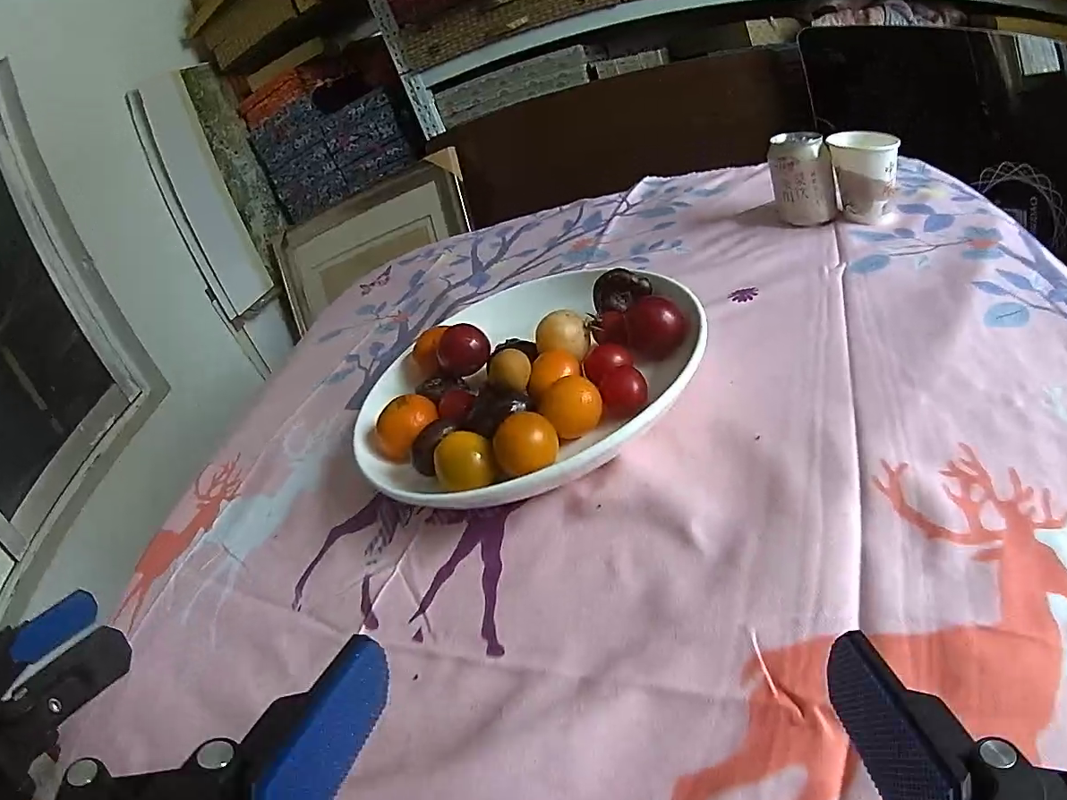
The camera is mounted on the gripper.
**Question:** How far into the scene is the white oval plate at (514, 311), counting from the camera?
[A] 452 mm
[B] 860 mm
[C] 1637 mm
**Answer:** [A] 452 mm

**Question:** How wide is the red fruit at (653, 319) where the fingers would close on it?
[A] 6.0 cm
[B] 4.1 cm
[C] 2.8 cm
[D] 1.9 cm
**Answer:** [B] 4.1 cm

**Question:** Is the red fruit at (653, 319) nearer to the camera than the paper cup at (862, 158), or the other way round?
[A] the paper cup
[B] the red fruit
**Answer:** [B] the red fruit

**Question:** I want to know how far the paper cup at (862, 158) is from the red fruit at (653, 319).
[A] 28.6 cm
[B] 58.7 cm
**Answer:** [A] 28.6 cm

